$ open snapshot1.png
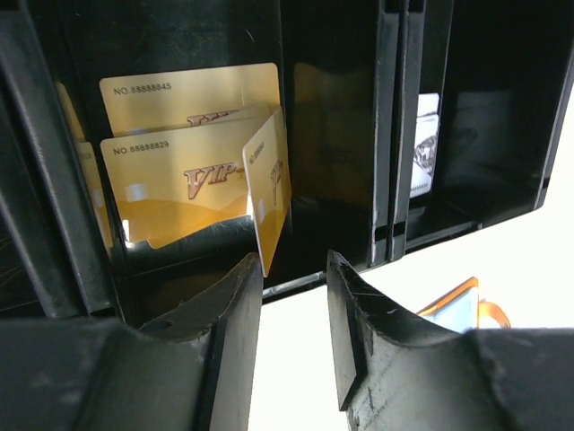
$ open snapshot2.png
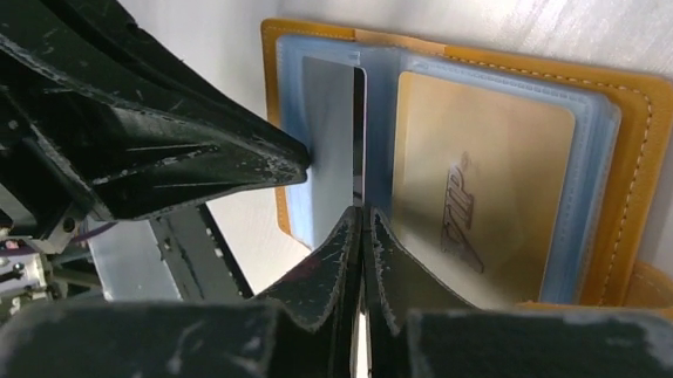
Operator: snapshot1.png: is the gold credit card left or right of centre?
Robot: Left.
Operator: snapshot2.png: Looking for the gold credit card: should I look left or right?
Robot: Right.
